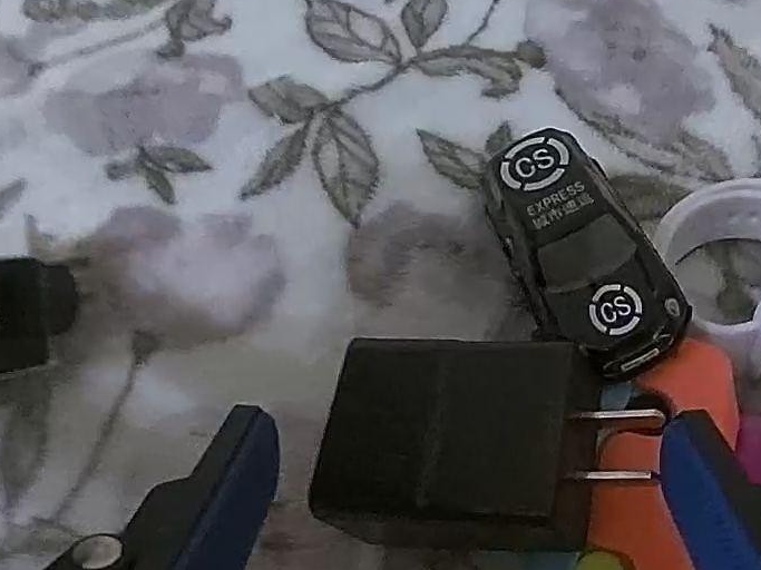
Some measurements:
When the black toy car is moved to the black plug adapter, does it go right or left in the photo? Left
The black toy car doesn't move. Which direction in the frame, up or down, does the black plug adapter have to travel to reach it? Up
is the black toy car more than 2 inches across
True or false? False
